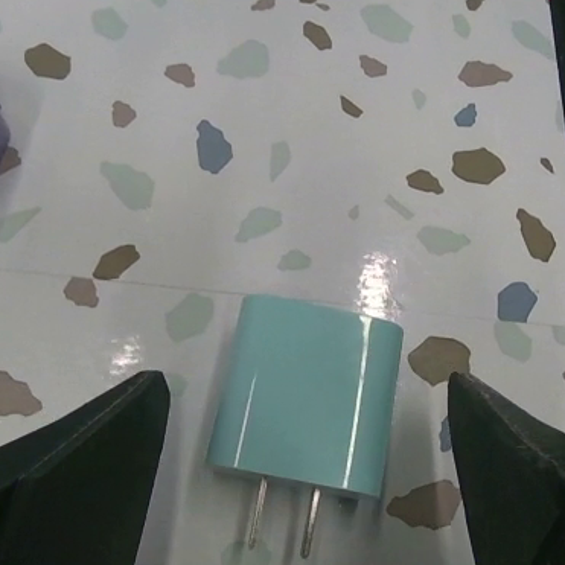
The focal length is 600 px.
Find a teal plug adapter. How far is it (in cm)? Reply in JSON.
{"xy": [306, 399], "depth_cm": 13.9}
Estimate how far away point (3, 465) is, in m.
0.09
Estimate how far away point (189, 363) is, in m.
0.16
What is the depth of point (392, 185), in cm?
19.4
